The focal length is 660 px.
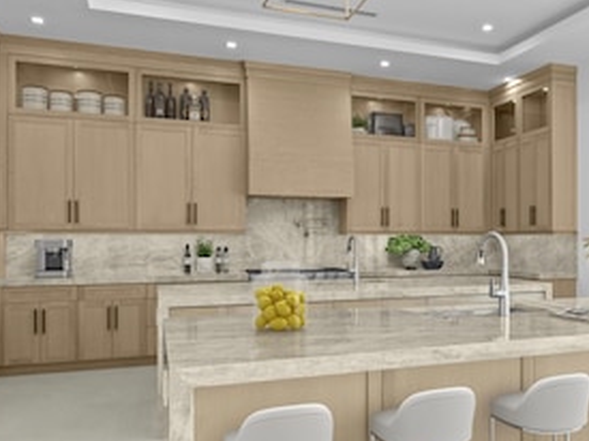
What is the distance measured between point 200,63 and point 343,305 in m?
3.25

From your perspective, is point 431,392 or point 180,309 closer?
point 431,392

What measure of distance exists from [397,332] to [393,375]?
19 cm

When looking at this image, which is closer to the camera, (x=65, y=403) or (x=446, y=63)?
(x=65, y=403)

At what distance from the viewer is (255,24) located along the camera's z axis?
19.0 feet

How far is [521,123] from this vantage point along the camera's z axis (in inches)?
277

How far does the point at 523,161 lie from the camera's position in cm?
680

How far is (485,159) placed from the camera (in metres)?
7.47

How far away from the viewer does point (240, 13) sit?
19.0ft

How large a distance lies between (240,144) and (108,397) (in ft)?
8.99

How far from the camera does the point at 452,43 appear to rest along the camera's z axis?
6336 millimetres

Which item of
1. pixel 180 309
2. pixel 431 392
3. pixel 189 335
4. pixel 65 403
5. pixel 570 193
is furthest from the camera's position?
pixel 570 193

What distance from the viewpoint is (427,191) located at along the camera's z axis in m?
7.31

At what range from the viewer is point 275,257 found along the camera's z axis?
7.15m

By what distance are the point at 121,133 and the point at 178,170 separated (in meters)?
0.60

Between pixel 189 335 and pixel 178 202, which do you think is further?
pixel 178 202

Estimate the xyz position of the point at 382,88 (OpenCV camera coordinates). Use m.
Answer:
(1.00, -1.45, 7.27)

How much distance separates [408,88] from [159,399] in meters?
4.33

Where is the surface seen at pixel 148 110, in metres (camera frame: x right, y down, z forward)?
(-1.34, -1.05, 6.76)

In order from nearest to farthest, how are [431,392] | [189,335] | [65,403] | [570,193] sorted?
[431,392], [189,335], [65,403], [570,193]

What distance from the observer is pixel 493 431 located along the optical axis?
2.55m

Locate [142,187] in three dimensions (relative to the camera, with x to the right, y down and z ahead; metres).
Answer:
(-1.38, -0.31, 6.64)

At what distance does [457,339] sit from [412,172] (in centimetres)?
520
